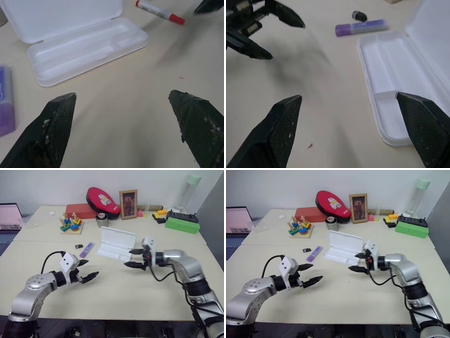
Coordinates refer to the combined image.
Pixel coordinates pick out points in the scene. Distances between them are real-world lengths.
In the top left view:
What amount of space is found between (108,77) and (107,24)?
14.4 centimetres

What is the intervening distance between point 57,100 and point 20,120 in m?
0.13

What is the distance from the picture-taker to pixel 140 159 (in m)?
0.13

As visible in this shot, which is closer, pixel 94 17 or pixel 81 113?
pixel 81 113

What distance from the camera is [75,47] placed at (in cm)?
25.4

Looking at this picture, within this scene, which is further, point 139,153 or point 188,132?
point 139,153

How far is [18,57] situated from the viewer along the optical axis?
0.793 feet

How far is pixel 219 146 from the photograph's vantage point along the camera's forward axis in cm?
5.8

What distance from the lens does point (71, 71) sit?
211 mm

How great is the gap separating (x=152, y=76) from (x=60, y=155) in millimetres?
174

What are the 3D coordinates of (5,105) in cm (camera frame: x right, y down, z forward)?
(-13.5, 2.7, 17.2)

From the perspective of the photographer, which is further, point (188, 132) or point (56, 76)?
point (56, 76)

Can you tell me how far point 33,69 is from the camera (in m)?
0.22

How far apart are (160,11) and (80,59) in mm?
226

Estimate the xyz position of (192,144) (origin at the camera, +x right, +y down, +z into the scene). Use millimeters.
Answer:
(44, 33, 75)

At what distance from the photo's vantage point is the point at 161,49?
0.25 meters

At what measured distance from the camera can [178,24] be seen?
304 mm
